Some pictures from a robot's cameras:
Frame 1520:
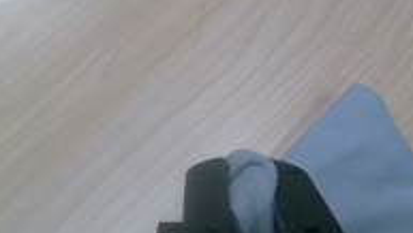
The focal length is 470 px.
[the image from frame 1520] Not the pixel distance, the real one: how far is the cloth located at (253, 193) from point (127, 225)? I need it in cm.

17.2 cm.

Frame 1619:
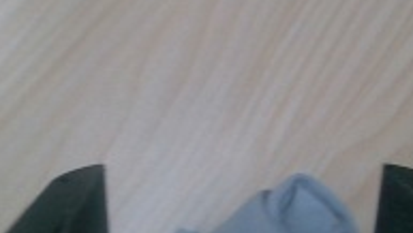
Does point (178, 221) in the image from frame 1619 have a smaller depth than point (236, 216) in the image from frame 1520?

No.

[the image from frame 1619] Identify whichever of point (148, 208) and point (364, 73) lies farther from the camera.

Point (364, 73).

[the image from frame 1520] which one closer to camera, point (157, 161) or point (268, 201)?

Point (268, 201).

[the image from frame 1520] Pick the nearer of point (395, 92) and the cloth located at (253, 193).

The cloth located at (253, 193).

